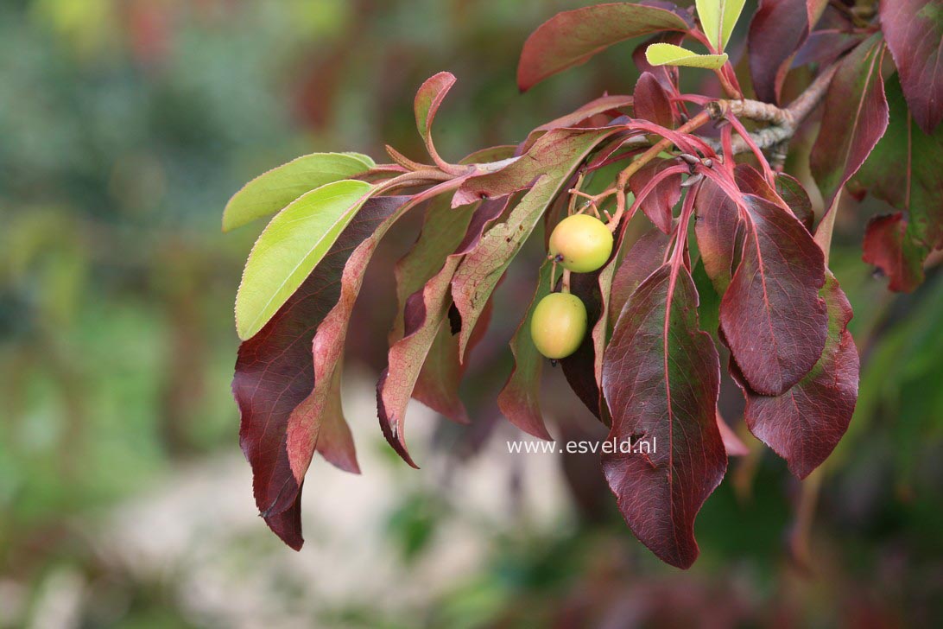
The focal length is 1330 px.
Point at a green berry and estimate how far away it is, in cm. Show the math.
Location: (559, 325)
Edges: (550, 358), (566, 292)
Span in the image = √((566 - 550)² + (358 - 292)²) = 68 px
Physical span ≈ 1.3 cm
Depth = focal length · physical span / span in the image = 1330 · 1.3 / 68 = 25.4 cm
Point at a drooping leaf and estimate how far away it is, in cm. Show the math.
Location: (289, 375)
Edges: (258, 508), (369, 200)
Span in the image = √((369 - 258)² + (508 - 200)²) = 327 px
Physical span ≈ 6.5 cm
Depth = focal length · physical span / span in the image = 1330 · 6.5 / 327 = 26.4 cm
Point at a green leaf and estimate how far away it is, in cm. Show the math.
Location: (293, 250)
Edges: (236, 329), (349, 181)
Span in the image = √((349 - 236)² + (329 - 181)²) = 186 px
Physical span ≈ 3.5 cm
Depth = focal length · physical span / span in the image = 1330 · 3.5 / 186 = 25.0 cm
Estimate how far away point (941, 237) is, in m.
0.30
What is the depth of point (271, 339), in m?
0.27
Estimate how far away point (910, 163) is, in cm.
30.7
